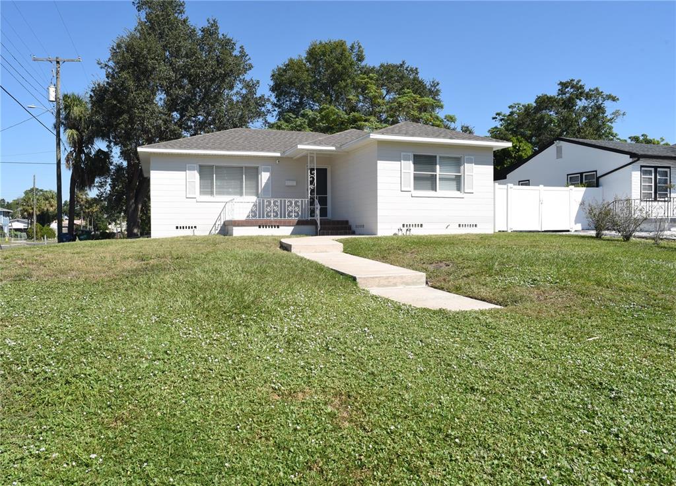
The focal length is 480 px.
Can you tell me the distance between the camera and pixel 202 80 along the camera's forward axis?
27.9m

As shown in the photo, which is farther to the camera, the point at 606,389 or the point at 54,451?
the point at 606,389

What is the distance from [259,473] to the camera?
2719 millimetres

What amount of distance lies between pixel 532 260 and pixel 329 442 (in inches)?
265

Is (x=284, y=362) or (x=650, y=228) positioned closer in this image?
(x=284, y=362)

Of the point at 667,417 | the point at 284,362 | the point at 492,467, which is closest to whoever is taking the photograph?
the point at 492,467

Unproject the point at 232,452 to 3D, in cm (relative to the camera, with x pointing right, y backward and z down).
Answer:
(-63, -288, 125)

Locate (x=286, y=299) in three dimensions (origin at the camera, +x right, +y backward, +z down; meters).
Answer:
(-0.63, -5.85, 0.69)

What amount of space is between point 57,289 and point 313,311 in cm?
354

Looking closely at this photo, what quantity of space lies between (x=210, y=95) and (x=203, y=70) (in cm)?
143

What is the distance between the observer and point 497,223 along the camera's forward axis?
17.8 meters

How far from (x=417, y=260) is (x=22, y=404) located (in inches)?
283

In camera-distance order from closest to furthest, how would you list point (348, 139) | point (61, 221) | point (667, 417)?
point (667, 417) → point (348, 139) → point (61, 221)

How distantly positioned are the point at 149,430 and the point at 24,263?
22.7 feet

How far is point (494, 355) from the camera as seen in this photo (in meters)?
4.36

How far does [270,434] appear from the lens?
10.0 ft

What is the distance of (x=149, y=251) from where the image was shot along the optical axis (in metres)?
9.98

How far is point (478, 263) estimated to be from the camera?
28.2 feet

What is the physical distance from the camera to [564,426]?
3191 mm

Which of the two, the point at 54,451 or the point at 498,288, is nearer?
the point at 54,451

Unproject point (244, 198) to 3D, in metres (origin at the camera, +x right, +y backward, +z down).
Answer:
(-3.39, -17.42, -1.61)

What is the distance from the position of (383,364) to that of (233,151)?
14073 millimetres

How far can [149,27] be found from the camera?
27641 mm
